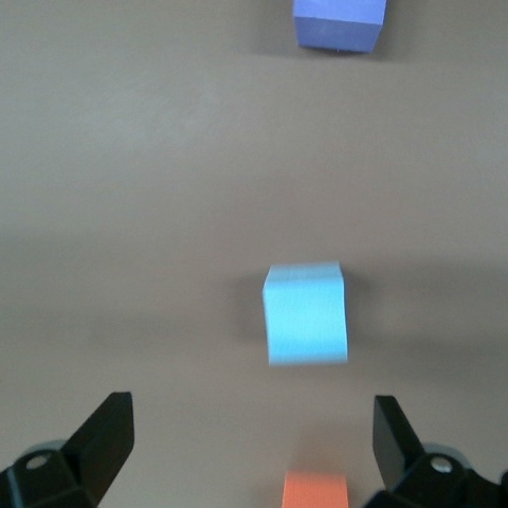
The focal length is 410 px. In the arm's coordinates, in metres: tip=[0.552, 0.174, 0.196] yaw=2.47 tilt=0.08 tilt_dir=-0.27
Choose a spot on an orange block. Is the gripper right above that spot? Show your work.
Orange block: at (315, 491)
Going straight down, the gripper lands at: (282, 308)
Error right in the picture ≈ 0.024 m
Error up in the picture ≈ -0.191 m
Picture right, in the arm's axes = (cos(yaw), sin(yaw)) = (cos(2.47), sin(2.47)) = (-0.783, 0.622)
Picture up, in the arm's axes = (-sin(yaw), cos(yaw)) = (-0.622, -0.783)
Move = error right * picture right + error up * picture up = 0.024 * (-0.783, 0.622) + (-0.191) * (-0.622, -0.783) = (0.100, 0.164) m
Goal = tip + move = (0.552, 0.174) + (0.100, 0.164) = (0.652, 0.338) m
Distance to move = sqrt(0.100^2 + 0.164^2) = 0.192 m
Lined up (within 0.02 m)? 0.192 >= 0.02, so no
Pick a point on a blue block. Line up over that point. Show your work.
Blue block: at (305, 313)
Going straight down, the gripper lands at: (282, 308)
Error right in the picture ≈ 0.016 m
Error up in the picture ≈ -0.004 m
Picture right, in the arm's axes = (cos(yaw), sin(yaw)) = (cos(2.47), sin(2.47)) = (-0.783, 0.622)
Picture up, in the arm's axes = (-sin(yaw), cos(yaw)) = (-0.622, -0.783)
Move = error right * picture right + error up * picture up = 0.016 * (-0.783, 0.622) + (-0.004) * (-0.622, -0.783) = (-0.010, 0.013) m
Goal = tip + move = (0.552, 0.174) + (-0.010, 0.013) = (0.542, 0.187) m
Distance to move = sqrt((-0.010)^2 + 0.013^2) = 0.016 m
Lined up before moving (within 0.02 m)? 0.016 < 0.02, so yes
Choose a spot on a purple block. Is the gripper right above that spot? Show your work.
Purple block: at (338, 23)
Going straight down, the gripper lands at: (282, 308)
Error right in the picture ≈ 0.039 m
Error up in the picture ≈ 0.195 m
Picture right, in the arm's axes = (cos(yaw), sin(yaw)) = (cos(2.47), sin(2.47)) = (-0.783, 0.622)
Picture up, in the arm's axes = (-sin(yaw), cos(yaw)) = (-0.622, -0.783)
Move = error right * picture right + error up * picture up = 0.039 * (-0.783, 0.622) + 0.195 * (-0.622, -0.783) = (-0.152, -0.128) m
Goal = tip + move = (0.552, 0.174) + (-0.152, -0.128) = (0.400, 0.046) m
Distance to move = sqrt((-0.152)^2 + (-0.128)^2) = 0.199 m
Lined up (within 0.02 m)? 0.199 >= 0.02, so no
